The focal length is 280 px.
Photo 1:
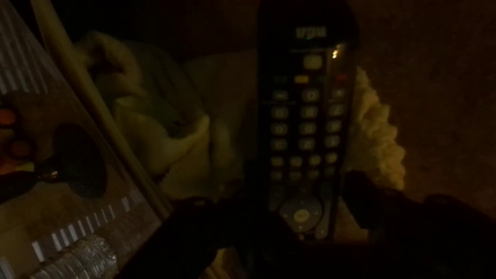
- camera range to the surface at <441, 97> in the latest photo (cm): 14.4
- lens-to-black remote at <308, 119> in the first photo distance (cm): 13.4
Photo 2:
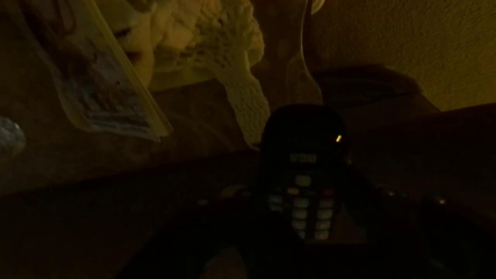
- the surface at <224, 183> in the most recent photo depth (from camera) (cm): 37.0
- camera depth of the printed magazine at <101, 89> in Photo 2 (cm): 29.5
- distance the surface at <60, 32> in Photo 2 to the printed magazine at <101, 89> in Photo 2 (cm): 6.0
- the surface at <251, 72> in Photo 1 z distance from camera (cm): 17.1
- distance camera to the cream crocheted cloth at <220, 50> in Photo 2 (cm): 30.2
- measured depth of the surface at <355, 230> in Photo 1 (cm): 17.0
